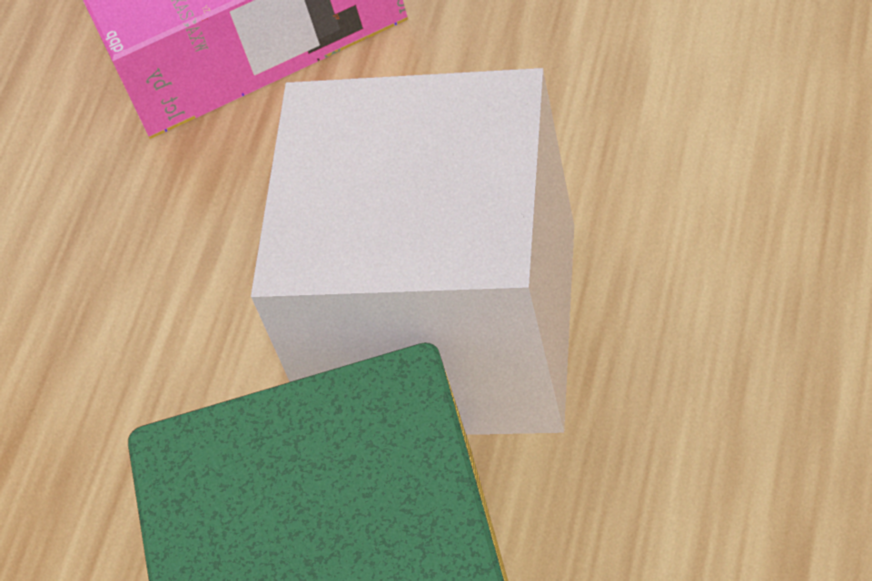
Tell me the distance from the viewpoint to the cube seen at <424, 237>. Roughly is fine.

Estimated at 14 inches.

Order point <157, 241> and point <224, 501> by distance to the camera: which is closest?

Should be point <224, 501>.

Camera distance of point <641, 438>? Roughly is fine.

Maybe 15 inches.

